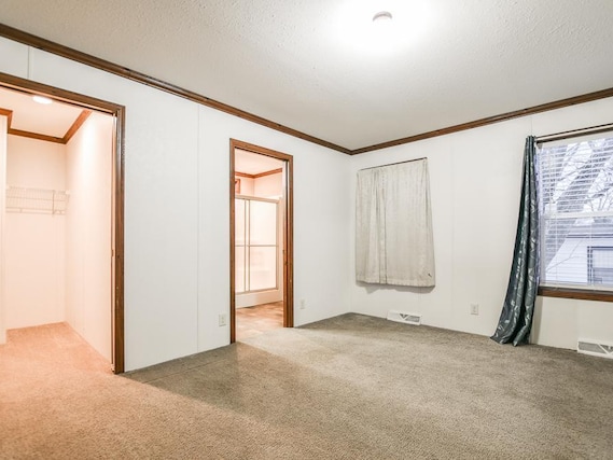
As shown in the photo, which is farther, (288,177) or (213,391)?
(288,177)

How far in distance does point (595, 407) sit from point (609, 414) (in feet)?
0.26

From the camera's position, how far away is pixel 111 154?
2.87 m

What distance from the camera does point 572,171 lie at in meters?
3.23

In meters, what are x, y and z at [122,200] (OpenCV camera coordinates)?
(-1.44, -0.23, 2.65)

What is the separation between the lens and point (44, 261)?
438 centimetres

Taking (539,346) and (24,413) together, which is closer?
(24,413)

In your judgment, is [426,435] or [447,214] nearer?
[426,435]

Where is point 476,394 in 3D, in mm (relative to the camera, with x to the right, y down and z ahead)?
(1150, 1112, 2264)

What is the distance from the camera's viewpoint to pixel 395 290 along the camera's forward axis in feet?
14.7

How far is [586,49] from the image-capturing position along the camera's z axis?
7.72ft

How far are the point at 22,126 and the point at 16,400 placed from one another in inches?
134

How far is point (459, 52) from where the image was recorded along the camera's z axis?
95.0 inches

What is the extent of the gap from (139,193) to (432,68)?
2549mm

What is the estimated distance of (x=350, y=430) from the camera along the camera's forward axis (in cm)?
184

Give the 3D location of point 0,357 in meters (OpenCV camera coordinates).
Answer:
(-2.73, 1.14, 3.05)

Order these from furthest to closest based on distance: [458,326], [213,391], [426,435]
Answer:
[458,326], [213,391], [426,435]

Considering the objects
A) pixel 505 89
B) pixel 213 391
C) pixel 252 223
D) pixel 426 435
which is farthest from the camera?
pixel 252 223

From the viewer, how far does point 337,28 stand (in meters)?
2.15

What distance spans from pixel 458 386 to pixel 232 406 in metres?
1.58

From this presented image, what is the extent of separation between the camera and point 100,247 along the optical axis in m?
3.13

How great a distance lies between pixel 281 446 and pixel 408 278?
116 inches

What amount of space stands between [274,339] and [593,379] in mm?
2686
